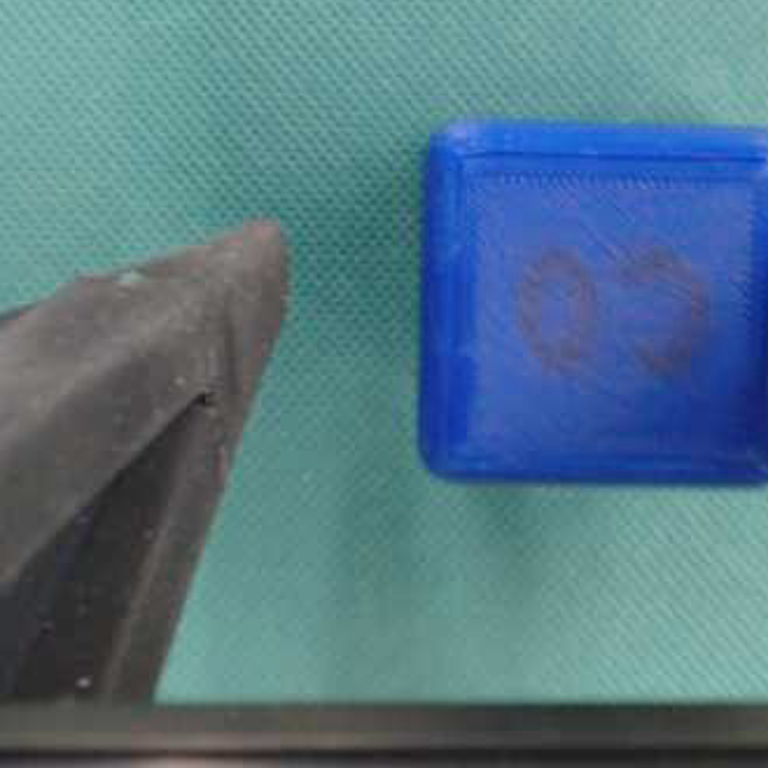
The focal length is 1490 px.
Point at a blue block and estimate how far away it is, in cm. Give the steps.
Location: (605, 304)
Endpoints: (602, 481), (612, 127)
Apparent size = sqrt((612 - 602)^2 + (481 - 127)^2) = 354 px
Actual size ≈ 3.7 cm
Distance from the camera = focal length * actual size / apparent size = 1490 * 3.7 / 354 = 15.6 cm
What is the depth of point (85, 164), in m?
0.194
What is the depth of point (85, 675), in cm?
12.2
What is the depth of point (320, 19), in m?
0.195
